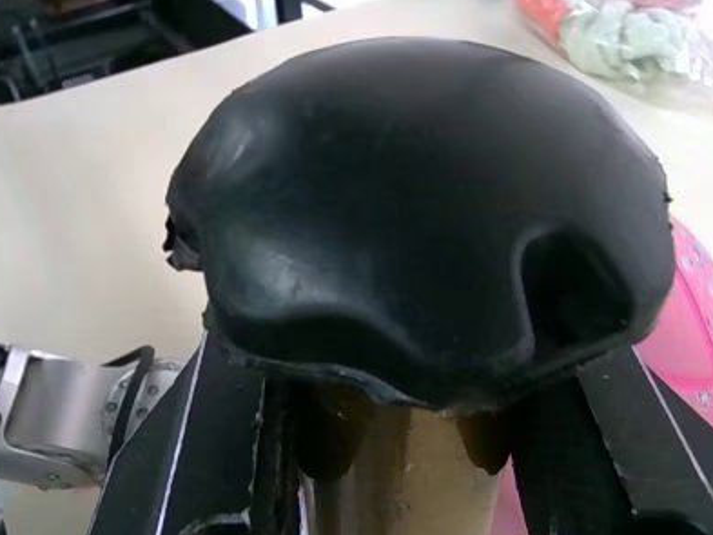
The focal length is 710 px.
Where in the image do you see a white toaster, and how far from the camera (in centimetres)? not in view
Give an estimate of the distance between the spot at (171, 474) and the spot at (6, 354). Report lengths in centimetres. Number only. 29.5
